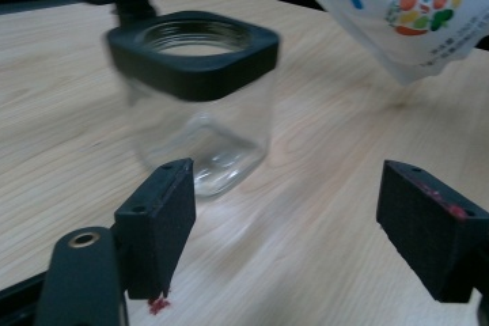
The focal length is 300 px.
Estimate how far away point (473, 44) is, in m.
0.22
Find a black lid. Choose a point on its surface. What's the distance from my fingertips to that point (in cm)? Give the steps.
Where the fingertips would meet: at (283, 182), depth ≈ 11.4 cm
Black lid: at (198, 78), depth ≈ 12.1 cm
Ahead = object depth − fingertip depth = 12.1 − 11.4 = 0.7 cm
Right of the fingertips ≈ -3.4 cm
Down from the fingertips ≈ -4.2 cm
Distance = √(ahead² + right² + down²) = √(0.7² + (-3.4)² + (-4.2)²) = 5.4 cm
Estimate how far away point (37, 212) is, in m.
0.16
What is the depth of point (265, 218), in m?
0.17
